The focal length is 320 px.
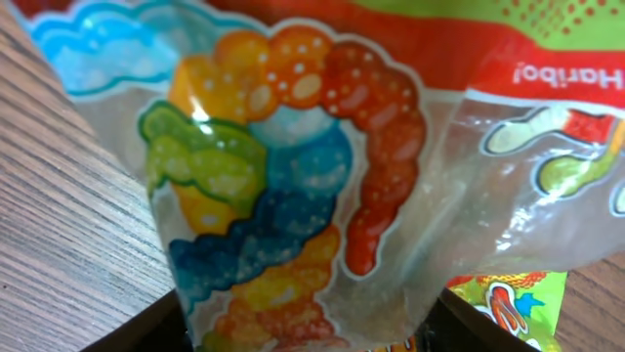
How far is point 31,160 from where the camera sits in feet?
0.310

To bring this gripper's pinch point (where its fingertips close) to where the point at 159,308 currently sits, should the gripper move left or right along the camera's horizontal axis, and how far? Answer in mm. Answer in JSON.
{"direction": "left", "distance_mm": 34}

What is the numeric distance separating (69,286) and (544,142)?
167 millimetres

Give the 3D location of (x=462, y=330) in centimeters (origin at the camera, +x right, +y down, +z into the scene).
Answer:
(3.1, 3.2, 6.5)

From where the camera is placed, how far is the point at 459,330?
0.215ft

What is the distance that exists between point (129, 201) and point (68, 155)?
0.071 feet

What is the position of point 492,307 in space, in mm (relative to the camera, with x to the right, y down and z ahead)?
(64, 47, 110)

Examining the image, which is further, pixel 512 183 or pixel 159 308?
pixel 512 183

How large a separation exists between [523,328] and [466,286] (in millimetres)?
30

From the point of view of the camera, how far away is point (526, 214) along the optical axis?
0.105 metres

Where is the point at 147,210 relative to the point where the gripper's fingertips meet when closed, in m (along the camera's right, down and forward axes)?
(-0.052, -0.023, 0.006)

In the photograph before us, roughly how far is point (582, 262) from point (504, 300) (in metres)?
0.031

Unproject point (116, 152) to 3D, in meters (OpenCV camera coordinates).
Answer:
(-0.062, -0.007, 0.101)

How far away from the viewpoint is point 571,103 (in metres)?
0.095

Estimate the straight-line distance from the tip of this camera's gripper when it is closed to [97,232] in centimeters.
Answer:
7.2

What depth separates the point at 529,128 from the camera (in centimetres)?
9.7

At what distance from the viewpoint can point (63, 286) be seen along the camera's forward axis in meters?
0.111

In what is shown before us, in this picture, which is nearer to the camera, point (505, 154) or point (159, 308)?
point (159, 308)

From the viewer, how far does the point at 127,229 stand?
0.339ft

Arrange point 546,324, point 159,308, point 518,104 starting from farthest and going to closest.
point 546,324 → point 518,104 → point 159,308

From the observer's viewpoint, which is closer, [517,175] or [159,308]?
[159,308]

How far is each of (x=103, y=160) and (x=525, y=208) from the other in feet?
0.445

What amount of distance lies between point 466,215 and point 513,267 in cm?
2.7

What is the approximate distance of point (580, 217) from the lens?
0.346 feet

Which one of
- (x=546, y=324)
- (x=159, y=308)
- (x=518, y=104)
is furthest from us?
(x=546, y=324)

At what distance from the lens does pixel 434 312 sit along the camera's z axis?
0.247ft

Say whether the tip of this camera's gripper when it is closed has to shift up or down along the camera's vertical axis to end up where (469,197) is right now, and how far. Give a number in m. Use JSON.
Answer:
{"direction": "up", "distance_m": 0.027}
